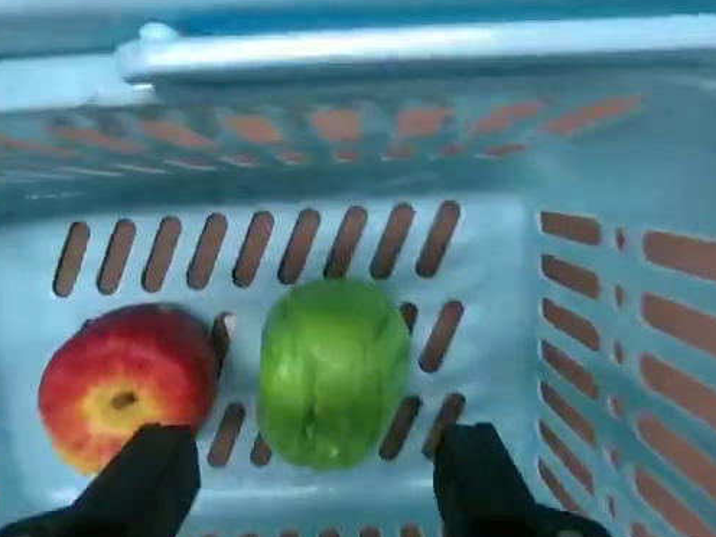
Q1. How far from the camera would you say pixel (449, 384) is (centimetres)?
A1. roughly 27.6 cm

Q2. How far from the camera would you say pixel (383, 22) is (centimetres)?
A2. roughly 8.3 cm

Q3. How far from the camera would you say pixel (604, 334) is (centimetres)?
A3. roughly 19.6 cm

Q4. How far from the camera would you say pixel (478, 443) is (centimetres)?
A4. roughly 12.4 cm

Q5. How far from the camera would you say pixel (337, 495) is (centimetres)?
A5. roughly 28.4 cm

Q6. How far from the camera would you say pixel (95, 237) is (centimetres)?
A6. roughly 26.2 cm

